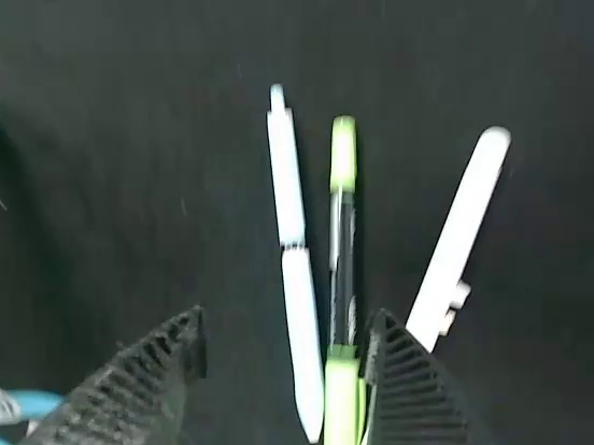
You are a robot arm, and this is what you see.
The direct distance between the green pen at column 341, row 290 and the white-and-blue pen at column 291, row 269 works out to 22 mm.
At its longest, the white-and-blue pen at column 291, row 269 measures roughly 148 mm.
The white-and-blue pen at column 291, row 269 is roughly 12 mm across.
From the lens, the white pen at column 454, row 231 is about 191 mm away.
